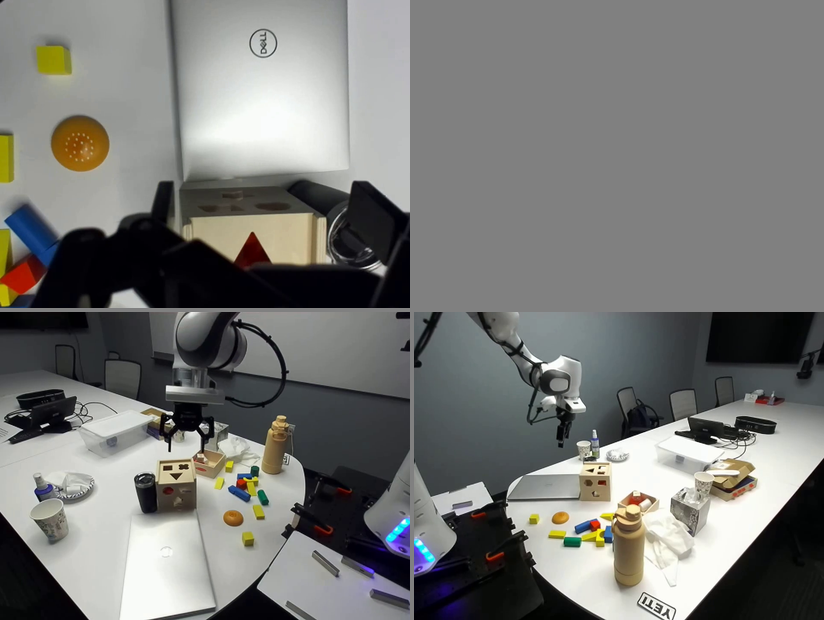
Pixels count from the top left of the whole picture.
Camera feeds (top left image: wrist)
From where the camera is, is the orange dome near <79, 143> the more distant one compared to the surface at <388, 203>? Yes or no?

yes

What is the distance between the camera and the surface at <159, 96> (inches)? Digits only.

16.5

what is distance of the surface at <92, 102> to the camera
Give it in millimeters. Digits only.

410

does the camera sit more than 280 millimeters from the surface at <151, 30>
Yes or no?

yes

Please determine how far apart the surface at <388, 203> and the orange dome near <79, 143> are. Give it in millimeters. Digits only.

350

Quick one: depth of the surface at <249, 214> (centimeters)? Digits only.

31.7

